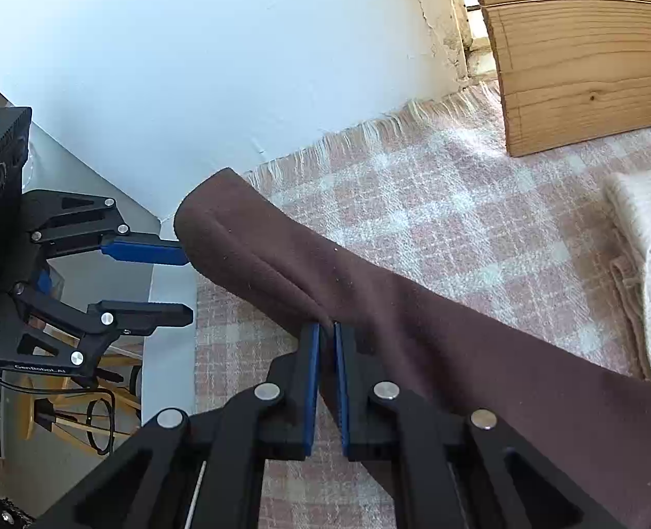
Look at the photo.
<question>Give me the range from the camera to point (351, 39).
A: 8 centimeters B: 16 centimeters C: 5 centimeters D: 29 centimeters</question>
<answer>B</answer>
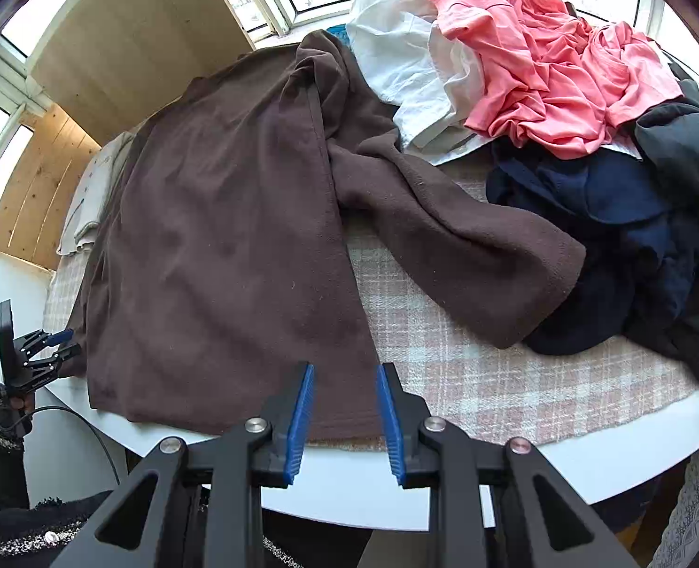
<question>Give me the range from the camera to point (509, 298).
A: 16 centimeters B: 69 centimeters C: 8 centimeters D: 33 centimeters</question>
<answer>A</answer>
